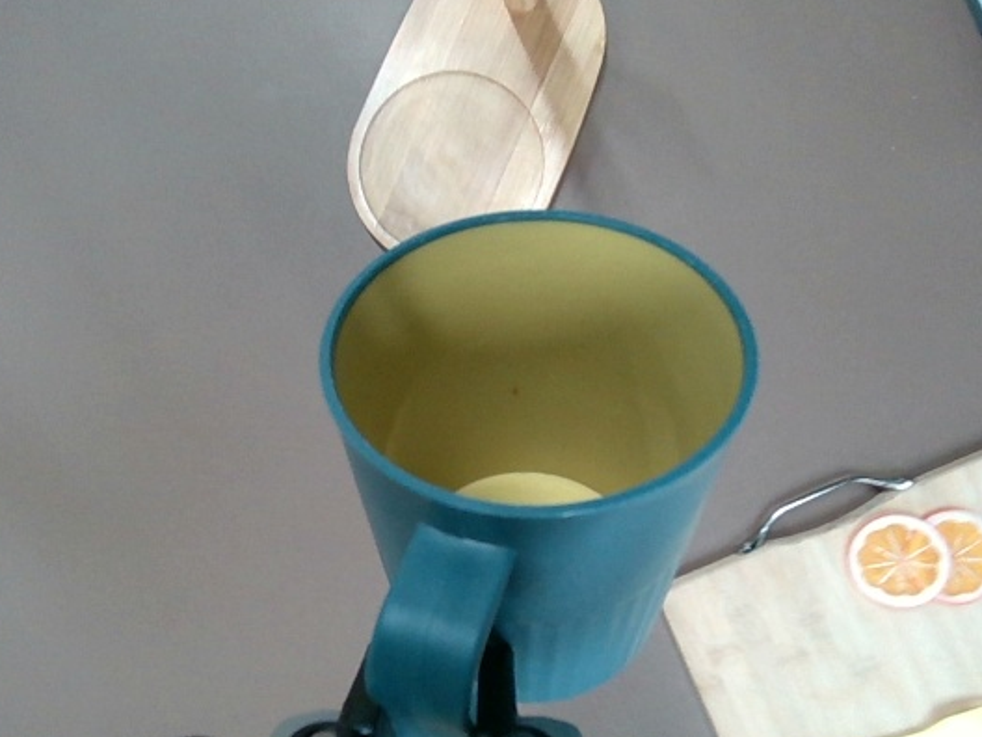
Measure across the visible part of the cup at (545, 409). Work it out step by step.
True size ~ 11.3 cm
Edges: (517, 212), (585, 690)
Size in pixels = sqrt((585 - 517)**2 + (690 - 212)**2) = 483 px
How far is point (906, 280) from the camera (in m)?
0.457
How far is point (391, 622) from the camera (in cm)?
11.8
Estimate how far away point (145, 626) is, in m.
0.503
